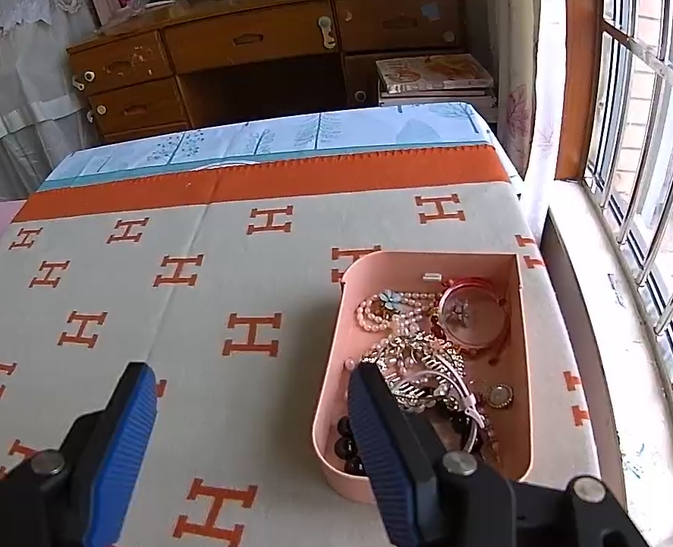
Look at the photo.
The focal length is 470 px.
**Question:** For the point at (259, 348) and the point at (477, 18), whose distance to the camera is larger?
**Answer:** The point at (477, 18)

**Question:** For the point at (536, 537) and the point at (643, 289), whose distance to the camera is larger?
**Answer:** The point at (643, 289)

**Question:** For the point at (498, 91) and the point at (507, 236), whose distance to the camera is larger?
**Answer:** The point at (498, 91)

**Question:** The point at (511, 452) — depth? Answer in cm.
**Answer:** 26.2 cm

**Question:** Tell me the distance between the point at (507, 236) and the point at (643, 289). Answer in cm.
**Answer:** 55.2 cm

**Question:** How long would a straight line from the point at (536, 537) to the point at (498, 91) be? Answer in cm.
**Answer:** 90.8 cm

